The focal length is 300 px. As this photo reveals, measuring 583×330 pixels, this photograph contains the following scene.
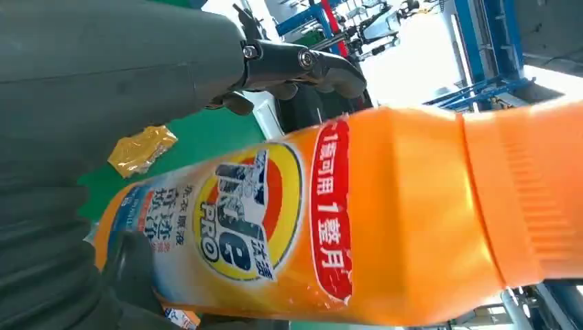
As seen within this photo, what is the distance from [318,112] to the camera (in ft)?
3.124
